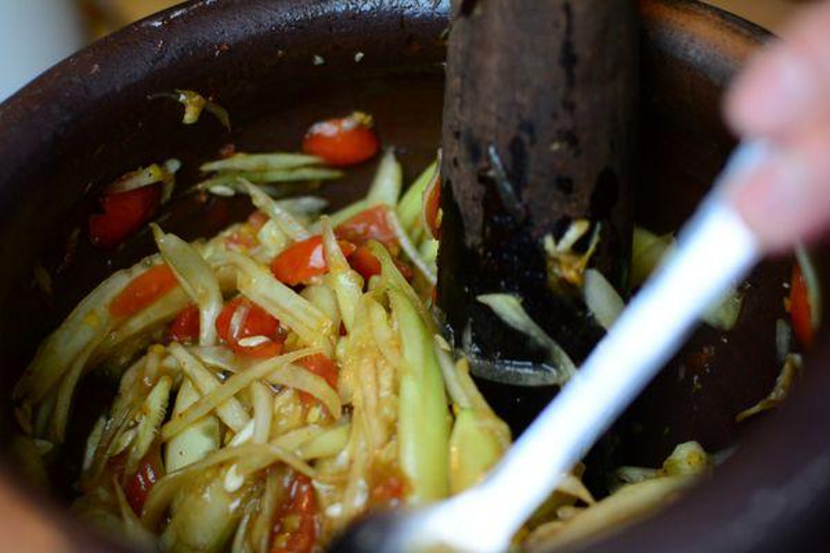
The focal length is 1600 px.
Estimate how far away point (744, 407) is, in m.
0.494
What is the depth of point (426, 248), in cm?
56.3
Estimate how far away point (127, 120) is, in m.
0.495
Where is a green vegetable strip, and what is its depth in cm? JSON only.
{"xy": [419, 407], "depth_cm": 45.6}
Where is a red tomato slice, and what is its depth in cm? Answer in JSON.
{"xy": [800, 308], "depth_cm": 46.1}
